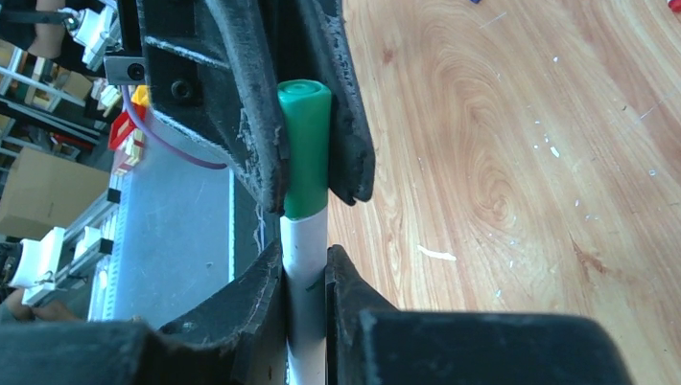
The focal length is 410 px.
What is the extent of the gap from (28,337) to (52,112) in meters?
4.942

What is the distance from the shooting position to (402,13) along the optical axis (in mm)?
417

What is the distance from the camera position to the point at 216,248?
515 millimetres

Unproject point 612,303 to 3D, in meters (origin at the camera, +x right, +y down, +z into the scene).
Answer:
(0.150, 0.061, 0.229)

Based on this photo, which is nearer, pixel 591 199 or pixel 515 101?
pixel 591 199

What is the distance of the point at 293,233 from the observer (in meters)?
0.103

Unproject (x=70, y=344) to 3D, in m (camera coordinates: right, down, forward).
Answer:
(-0.021, 0.012, 0.031)

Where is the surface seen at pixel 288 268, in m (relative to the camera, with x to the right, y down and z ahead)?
(-0.014, 0.020, 0.109)

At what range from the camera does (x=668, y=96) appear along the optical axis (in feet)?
0.798

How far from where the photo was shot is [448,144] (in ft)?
1.094

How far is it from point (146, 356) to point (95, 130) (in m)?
4.894

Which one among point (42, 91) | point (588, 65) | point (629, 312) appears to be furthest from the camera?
point (42, 91)

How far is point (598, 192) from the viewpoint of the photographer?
0.825 feet

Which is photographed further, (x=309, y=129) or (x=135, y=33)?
(x=135, y=33)

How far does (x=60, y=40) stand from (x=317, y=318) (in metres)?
1.580

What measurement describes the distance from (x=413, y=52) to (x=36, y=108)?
4.737 m

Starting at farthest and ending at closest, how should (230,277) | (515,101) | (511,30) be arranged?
(230,277) > (511,30) > (515,101)

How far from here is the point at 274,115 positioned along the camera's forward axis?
8.3 cm

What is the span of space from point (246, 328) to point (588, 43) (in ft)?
1.007

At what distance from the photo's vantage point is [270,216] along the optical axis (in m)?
0.458

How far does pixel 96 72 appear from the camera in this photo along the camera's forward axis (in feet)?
4.496

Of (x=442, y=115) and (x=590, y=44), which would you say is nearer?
(x=590, y=44)

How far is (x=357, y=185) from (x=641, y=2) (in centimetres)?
28.3
